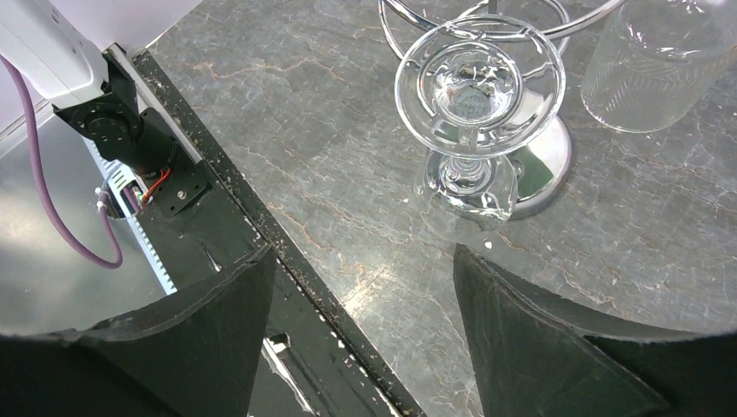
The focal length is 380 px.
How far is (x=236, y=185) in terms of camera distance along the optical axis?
1.566ft

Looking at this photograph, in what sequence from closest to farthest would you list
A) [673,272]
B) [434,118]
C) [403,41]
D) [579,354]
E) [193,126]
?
[579,354]
[434,118]
[673,272]
[403,41]
[193,126]

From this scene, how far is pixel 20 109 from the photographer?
639 mm

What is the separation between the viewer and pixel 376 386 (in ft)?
1.135

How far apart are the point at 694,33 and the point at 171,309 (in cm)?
26.3

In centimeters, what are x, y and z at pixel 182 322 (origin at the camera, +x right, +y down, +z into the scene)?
(-3.7, 2.3, 7.6)

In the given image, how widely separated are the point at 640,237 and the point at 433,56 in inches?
11.47

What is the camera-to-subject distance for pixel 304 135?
0.479 metres

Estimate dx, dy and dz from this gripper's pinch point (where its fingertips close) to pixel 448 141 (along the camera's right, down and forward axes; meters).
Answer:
(0.035, -0.046, 0.007)

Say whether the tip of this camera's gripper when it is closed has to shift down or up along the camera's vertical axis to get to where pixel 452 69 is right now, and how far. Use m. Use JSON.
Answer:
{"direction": "up", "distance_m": 0.080}

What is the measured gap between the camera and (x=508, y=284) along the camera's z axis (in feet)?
0.327

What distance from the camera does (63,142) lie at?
0.593 meters

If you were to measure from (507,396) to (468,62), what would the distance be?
13.7cm

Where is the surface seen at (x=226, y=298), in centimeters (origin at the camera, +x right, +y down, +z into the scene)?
(-3.7, 2.3, 9.8)

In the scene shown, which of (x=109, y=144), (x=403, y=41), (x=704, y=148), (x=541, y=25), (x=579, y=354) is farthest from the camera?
(x=403, y=41)

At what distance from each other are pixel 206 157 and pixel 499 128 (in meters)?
0.447

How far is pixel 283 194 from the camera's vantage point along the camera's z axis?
45.2cm

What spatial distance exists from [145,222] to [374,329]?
33.2 centimetres

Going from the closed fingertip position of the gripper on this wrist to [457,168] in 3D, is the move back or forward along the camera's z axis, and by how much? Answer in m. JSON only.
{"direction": "forward", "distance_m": 0.091}

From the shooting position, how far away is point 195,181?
484 millimetres

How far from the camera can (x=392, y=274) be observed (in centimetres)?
38.2

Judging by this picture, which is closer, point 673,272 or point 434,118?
point 434,118

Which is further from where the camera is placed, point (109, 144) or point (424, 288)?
point (109, 144)

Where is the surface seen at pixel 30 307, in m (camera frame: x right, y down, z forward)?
(-0.433, 0.126, 0.479)

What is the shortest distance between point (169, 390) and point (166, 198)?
47.4cm

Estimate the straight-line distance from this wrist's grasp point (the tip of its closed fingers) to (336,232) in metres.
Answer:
0.268
